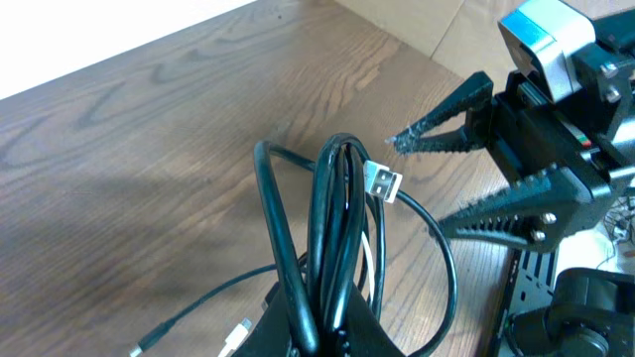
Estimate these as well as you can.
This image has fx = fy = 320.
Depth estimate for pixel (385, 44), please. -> Approx. 810 millimetres.
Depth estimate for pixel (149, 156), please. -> Approx. 457 millimetres.
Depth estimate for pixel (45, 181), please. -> Approx. 399 millimetres.
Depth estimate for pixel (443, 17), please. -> Approx. 757 millimetres.
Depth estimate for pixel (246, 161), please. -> Approx. 497 millimetres.
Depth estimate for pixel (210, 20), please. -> Approx. 676 millimetres.
